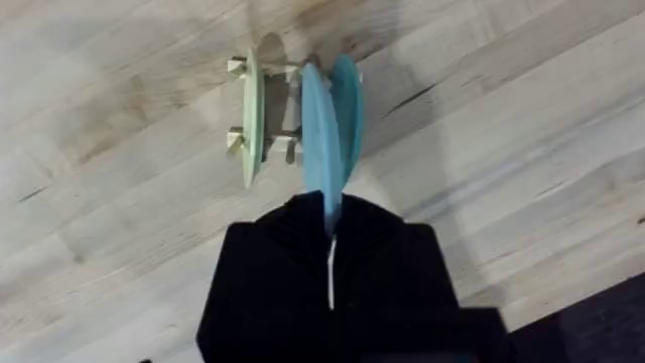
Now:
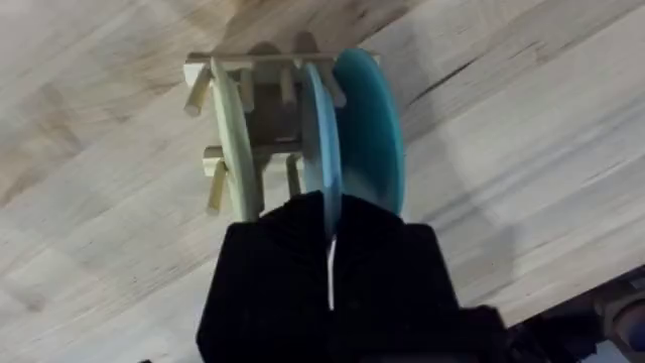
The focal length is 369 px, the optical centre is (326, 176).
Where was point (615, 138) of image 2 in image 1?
[556, 159]
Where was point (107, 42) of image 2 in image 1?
[181, 51]
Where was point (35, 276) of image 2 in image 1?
[88, 229]
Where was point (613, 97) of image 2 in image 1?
[548, 123]
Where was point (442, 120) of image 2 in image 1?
[413, 129]
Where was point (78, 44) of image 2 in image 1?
[162, 51]
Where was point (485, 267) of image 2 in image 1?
[457, 271]
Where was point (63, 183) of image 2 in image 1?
[129, 150]
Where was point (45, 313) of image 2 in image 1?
[86, 265]
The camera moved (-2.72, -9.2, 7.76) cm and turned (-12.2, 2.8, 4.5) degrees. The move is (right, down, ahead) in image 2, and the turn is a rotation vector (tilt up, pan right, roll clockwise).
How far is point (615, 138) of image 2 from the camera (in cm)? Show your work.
In image 1: (556, 159)
Lens distortion: small
Corrected for the turn = (556, 159) rotated by (12.2, -2.8, -4.5) degrees = (535, 62)
Disparity in x = 535 - 615 = -80 px
Pixels from centre = 535 - 326 = 209 px
Depth = (focal length * move right - pixels from centre * move ahead) / disparity = (369 * (-2.72) - 209 * 7.76) / (-80) = (-1003.68 - 1621.84) / (-80) = -2625.52 / (-80) = 32.8 cm
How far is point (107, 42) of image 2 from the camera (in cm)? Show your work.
In image 1: (181, 51)
Lens distortion: small
Corrected for the turn = (181, 51) rotated by (12.2, -2.8, -4.5) degrees = (130, -34)
Disparity in y = -34 - 42 = -76 px
Pixels from centre = -34 - 176 = -210 px
Depth = (focal length * move down - pixels from centre * move ahead) / disparity = (369 * (-9.2) - (-210) * 7.76) / (-76) = (-3394.8 - (-1629.6)) / (-76) = -1765.2 / (-76) = 23.2 cm
